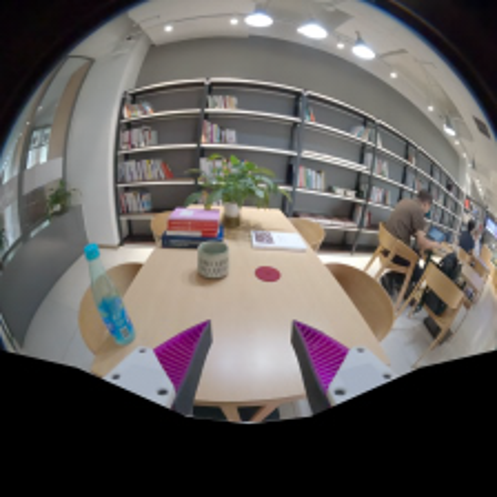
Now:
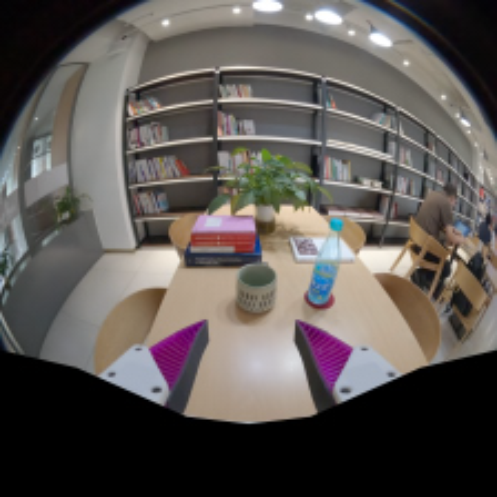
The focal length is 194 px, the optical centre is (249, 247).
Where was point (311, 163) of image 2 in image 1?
[287, 172]
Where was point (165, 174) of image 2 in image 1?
[151, 176]
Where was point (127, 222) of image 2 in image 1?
[113, 219]
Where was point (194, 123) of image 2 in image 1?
[181, 129]
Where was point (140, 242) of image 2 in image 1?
[123, 240]
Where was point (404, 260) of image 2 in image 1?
[375, 264]
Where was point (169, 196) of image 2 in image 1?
[153, 197]
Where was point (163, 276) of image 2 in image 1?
hidden
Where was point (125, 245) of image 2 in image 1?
[109, 240]
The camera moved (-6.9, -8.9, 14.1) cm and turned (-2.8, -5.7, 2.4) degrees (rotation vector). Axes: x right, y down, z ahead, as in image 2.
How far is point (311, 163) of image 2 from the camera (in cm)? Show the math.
Same point in image 1: (287, 172)
Lens distortion: too large to triangulate
Estimated depth ~ 205.5 cm
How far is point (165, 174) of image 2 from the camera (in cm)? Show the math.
Same point in image 1: (151, 176)
Lens distortion: too large to triangulate
Estimated depth ~ 191.9 cm
